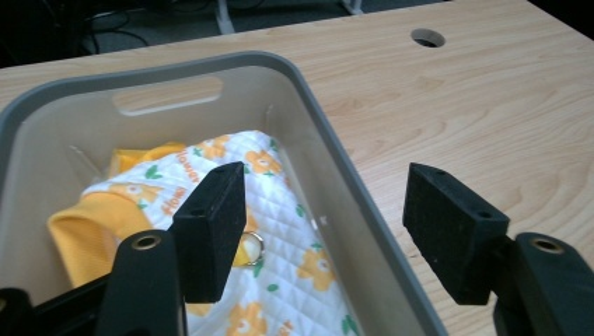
What's the depth of the grey bin located at column 336, row 147 in this frame? No need to be exact. Write numbers in words.
Answer:
nineteen centimetres
What's the distance to the point at column 105, row 35 from the camera position? No need to be exact. Write numbers in words.
Answer:
one hundred forty-eight centimetres
For this image, determine the depth of the point at column 67, row 164. No need to be exact. Write numbers in words.
Answer:
twenty-three centimetres
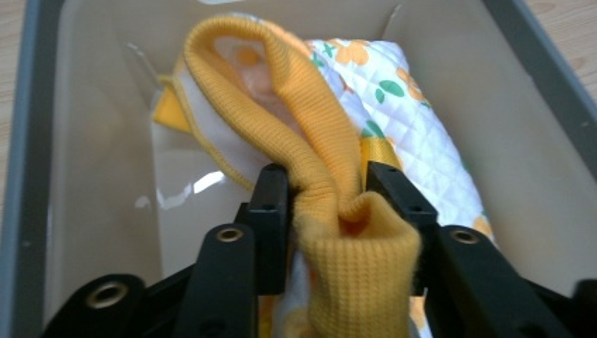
What's the depth of the point at column 203, row 110 in this frame? No need to be exact. Write numbers in words.
Answer:
eleven centimetres
What's the distance to the point at column 556, row 300 from the camera position? No need to be exact. Write numbers in words.
Answer:
six centimetres
For this image, determine the depth of the point at column 518, row 83. No need to be exact. Write numbers in words.
Answer:
thirteen centimetres
